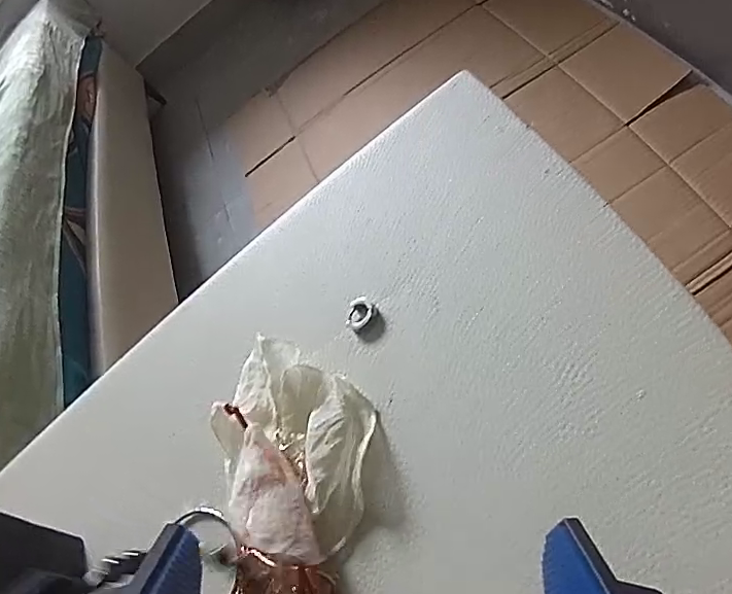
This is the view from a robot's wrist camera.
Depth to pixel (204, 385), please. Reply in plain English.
That's 29.0 centimetres.
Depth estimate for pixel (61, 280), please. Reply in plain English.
71.3 centimetres or so.
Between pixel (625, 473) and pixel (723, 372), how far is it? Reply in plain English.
That's roughly 4.2 centimetres.
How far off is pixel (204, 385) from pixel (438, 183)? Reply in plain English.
Best guess: 14.1 centimetres.
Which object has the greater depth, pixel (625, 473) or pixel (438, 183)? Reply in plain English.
Pixel (438, 183) is further away.
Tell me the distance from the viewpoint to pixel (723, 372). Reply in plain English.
Depth: 16.3 centimetres.
